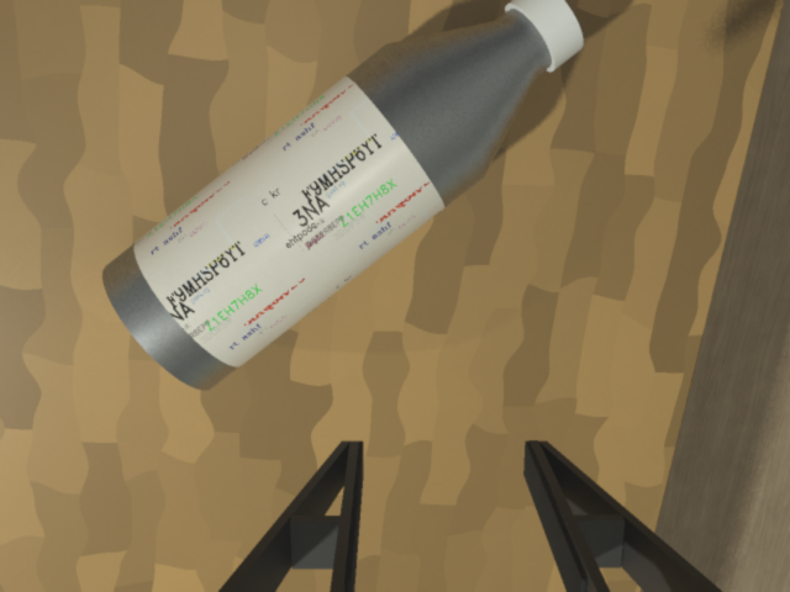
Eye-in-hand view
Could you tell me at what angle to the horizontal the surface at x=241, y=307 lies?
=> 12°
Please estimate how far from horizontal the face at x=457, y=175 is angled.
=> 37°
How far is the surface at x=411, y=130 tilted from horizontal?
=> 10°
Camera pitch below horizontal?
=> 70°
